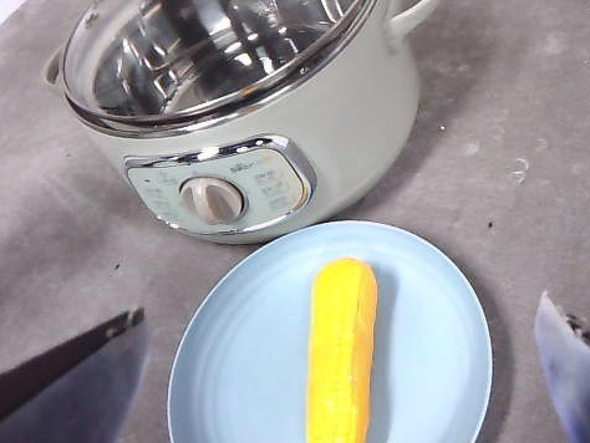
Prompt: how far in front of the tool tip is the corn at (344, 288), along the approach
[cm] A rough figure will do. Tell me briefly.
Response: Approx. 19 cm.

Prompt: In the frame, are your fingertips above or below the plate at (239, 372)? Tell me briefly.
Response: The fingertips appear above the plate at (239, 372) in the frame.

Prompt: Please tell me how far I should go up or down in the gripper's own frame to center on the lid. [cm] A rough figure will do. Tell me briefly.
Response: 4 cm up in the tool frame.

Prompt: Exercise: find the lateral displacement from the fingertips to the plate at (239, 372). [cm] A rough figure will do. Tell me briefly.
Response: From here, 7 cm to the left.

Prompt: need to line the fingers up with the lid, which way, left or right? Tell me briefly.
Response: It's left for the lid.

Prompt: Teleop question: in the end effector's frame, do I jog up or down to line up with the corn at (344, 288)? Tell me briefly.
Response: The gripper should go down.

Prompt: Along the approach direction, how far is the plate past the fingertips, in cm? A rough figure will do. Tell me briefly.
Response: 19 cm ahead.

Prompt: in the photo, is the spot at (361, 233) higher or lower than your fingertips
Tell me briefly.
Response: The spot at (361, 233) is higher in the photo.

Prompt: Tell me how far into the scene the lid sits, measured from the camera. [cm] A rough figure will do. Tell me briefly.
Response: 48 cm, roughly.

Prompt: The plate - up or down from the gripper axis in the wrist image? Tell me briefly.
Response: That's a move down.

